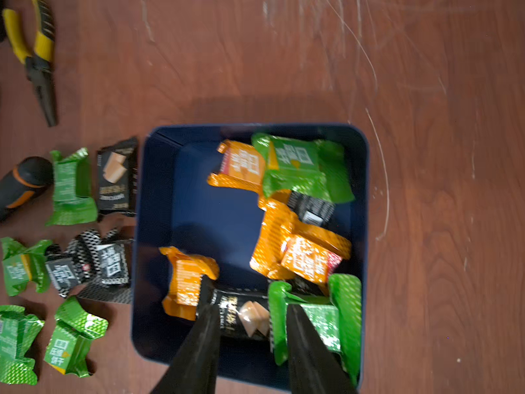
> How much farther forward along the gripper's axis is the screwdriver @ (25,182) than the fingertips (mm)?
165 mm
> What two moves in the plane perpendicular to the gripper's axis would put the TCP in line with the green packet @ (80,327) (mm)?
196 mm to the left; 144 mm down
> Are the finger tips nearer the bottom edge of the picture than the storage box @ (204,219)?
yes
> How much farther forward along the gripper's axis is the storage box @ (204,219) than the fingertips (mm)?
137 mm
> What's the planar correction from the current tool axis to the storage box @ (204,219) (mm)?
56 mm to the left; 40 mm down
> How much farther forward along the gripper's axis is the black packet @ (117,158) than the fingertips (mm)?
176 mm
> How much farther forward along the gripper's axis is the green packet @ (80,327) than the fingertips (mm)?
92 mm
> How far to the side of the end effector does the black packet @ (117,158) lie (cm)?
15.8 cm to the left
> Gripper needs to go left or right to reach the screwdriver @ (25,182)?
left
